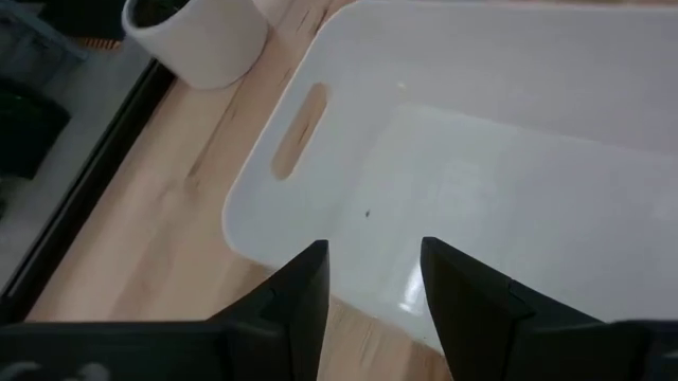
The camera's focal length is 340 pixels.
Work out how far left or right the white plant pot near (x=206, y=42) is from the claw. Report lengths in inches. left 4.9 in
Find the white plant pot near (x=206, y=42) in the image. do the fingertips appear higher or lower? lower
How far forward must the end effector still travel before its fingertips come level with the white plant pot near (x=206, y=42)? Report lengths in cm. approximately 21.0 cm
